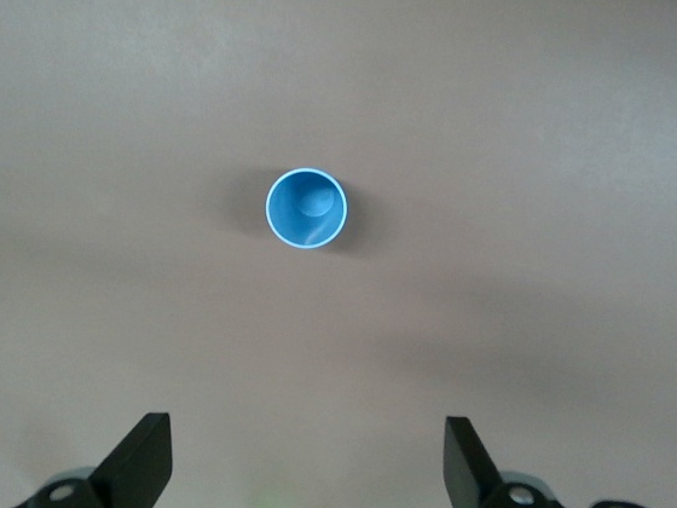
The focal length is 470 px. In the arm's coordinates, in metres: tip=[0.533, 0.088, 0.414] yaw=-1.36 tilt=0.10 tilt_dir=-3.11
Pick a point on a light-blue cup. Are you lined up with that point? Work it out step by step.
Light-blue cup: at (306, 208)
Where the gripper would land: (336, 233)
Gap right in the picture ~ -0.034 m
Gap up in the picture ~ 0.031 m
Picture right, in the arm's axes = (cos(yaw), sin(yaw)) = (cos(-1.36), sin(-1.36)) = (0.209, -0.978)
Picture up, in the arm's axes = (-sin(yaw), cos(yaw)) = (0.978, 0.209)
Move = gap right * picture right + gap up * picture up = -0.034 * (0.209, -0.978) + 0.031 * (0.978, 0.209) = (0.023, 0.040) m
Goal = tip + move = (0.533, 0.088) + (0.023, 0.040) = (0.556, 0.128) m
Distance to move = sqrt(0.023**2 + 0.040**2) = 0.046 m
Lined up (within 0.02 m)? 0.046 >= 0.02, so no
